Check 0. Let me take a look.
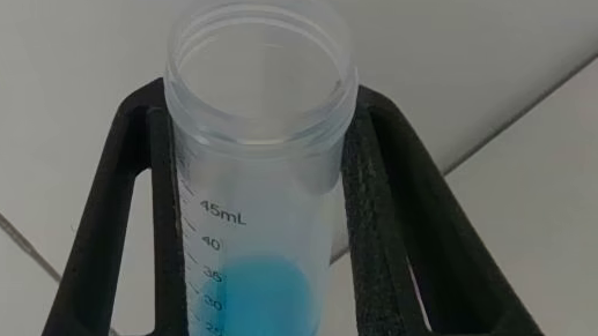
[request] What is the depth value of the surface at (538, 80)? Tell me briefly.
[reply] About 0.531 m from the camera.
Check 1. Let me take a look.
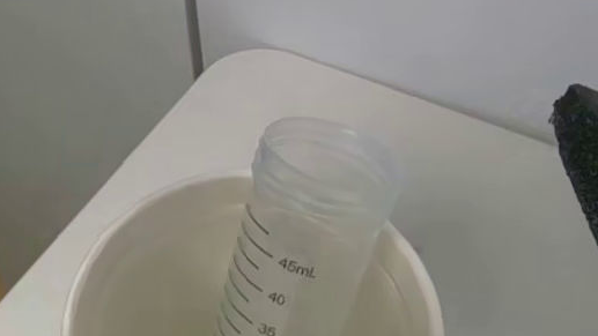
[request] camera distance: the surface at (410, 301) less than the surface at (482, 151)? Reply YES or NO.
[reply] YES
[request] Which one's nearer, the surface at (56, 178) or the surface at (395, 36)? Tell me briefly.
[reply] the surface at (395, 36)
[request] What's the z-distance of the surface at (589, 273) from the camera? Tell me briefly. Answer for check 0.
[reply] Roughly 0.457 m.
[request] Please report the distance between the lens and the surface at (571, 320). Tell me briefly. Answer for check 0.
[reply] Maybe 0.441 m.
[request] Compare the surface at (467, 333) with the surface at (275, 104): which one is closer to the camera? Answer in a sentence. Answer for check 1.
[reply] The surface at (467, 333) is nearer the lens.
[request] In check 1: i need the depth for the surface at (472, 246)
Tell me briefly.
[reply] Roughly 0.298 m.
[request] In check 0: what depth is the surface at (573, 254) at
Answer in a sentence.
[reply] It's 0.468 m away.
